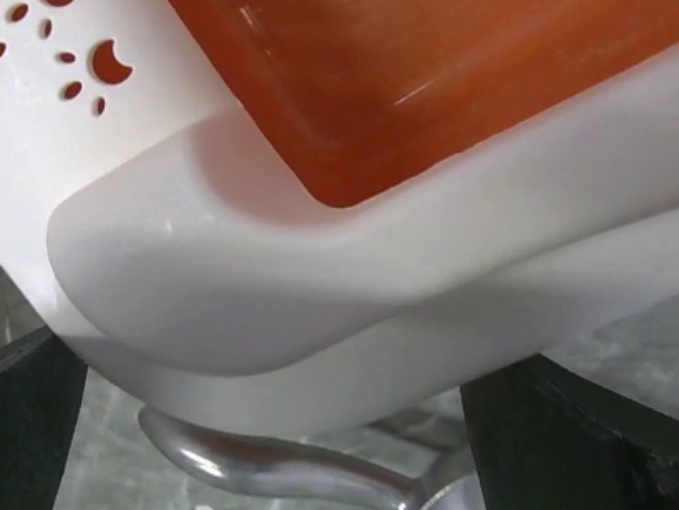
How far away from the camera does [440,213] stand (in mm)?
90

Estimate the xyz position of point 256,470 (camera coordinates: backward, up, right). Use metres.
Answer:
(-0.207, -0.069, -0.027)

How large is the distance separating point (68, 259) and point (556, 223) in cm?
7.6

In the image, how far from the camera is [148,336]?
106mm

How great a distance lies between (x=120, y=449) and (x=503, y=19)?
8.70 inches

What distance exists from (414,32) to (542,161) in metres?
0.119

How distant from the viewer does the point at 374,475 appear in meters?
0.217

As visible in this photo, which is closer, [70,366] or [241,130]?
[241,130]

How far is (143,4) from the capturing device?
11.0cm

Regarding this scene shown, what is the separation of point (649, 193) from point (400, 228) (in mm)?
32

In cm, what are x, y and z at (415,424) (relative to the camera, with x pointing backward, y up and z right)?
(-24.3, -6.2, 2.8)

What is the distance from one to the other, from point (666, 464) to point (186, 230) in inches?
2.75

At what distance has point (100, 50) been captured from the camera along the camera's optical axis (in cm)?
10.8

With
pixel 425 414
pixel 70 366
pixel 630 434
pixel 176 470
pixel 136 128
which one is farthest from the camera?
pixel 176 470

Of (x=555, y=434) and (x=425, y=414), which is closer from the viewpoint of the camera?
(x=555, y=434)

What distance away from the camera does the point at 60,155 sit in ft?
0.359

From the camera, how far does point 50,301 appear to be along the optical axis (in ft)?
0.387

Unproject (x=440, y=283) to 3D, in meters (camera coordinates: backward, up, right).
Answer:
(-0.093, -0.004, 0.014)

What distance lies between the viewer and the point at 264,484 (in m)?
0.208

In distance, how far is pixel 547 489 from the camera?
3.90 inches

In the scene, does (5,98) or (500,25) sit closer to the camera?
(5,98)

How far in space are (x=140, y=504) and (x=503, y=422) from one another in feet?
0.698

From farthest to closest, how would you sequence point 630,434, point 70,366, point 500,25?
point 500,25, point 70,366, point 630,434
